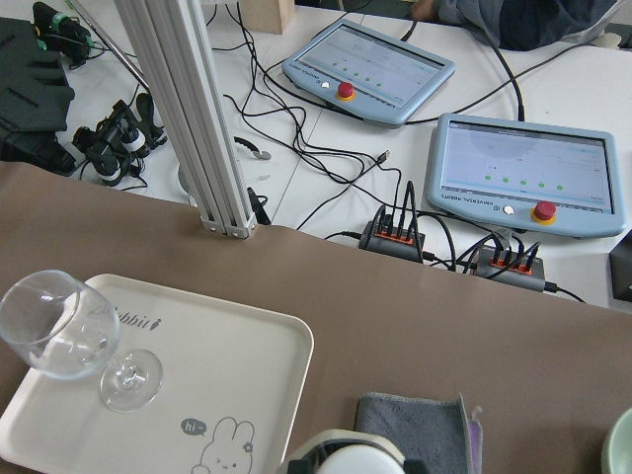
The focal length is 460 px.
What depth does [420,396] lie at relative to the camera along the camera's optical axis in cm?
49.6

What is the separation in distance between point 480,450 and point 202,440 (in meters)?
0.285

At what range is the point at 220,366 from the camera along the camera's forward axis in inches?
20.52

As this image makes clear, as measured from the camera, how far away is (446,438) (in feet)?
1.525

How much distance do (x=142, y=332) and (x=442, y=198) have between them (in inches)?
19.10

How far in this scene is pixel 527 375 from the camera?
0.504 m

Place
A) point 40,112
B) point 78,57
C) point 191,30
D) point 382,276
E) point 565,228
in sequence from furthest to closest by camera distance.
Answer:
point 78,57 > point 40,112 > point 565,228 > point 382,276 > point 191,30

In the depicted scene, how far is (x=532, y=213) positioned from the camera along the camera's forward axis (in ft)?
2.339

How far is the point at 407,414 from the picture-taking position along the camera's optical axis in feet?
1.569

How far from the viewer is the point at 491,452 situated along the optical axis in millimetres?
463

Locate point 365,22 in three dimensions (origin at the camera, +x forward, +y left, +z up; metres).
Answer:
(1.057, -0.113, 0.494)

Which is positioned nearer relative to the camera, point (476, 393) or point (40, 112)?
point (476, 393)

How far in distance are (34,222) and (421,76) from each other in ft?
2.376

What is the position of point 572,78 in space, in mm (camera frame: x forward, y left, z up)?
(931, -521, 321)

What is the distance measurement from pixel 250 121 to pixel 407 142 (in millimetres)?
308

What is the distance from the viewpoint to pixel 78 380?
518 mm

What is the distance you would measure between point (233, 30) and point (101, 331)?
90.0cm

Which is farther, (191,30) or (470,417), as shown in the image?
(470,417)

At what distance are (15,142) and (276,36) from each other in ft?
1.952

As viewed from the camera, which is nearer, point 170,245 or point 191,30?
point 191,30

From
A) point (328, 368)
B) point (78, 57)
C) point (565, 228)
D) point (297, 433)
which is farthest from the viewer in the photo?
point (78, 57)

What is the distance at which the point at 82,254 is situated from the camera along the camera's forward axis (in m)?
0.614

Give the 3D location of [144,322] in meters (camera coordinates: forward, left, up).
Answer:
(0.555, 0.210, -0.106)
